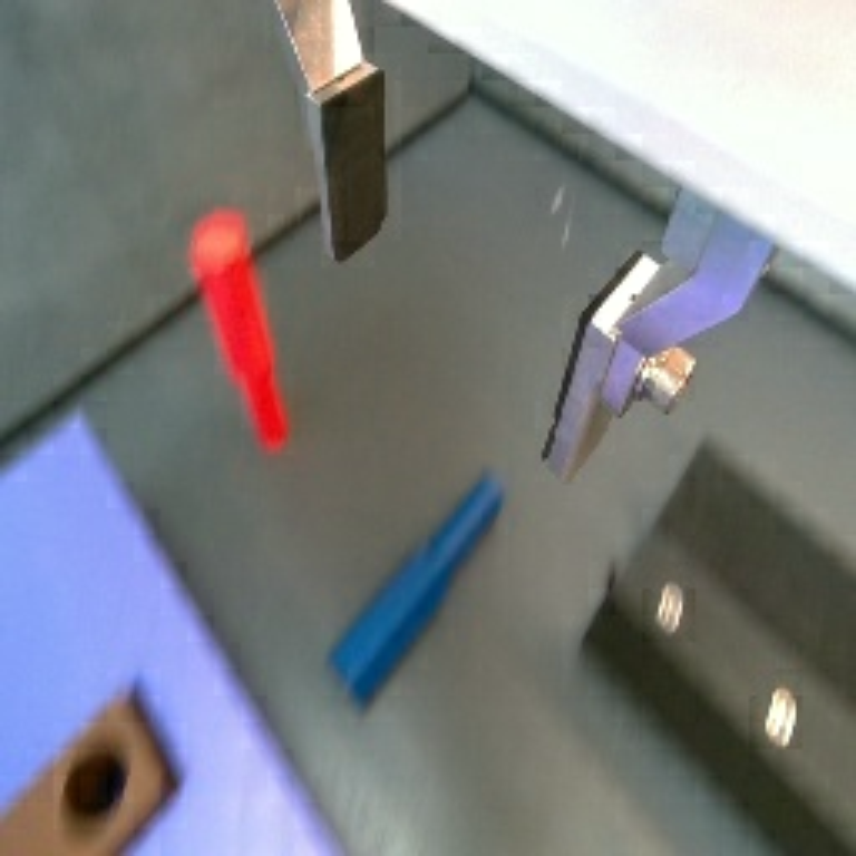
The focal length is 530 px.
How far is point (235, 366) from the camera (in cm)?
24.2
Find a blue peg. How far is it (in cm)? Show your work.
Position in the image: (416, 593)
Edges: (399, 571), (439, 601)
Apparent size = √((439 - 399)² + (601 - 571)²) = 50 px
Real size ≈ 2.1 cm
Depth = focal length × real size / apparent size = 530 × 2.1 / 50 = 22.3 cm
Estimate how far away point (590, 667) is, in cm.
23.3
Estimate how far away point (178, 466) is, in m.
0.283
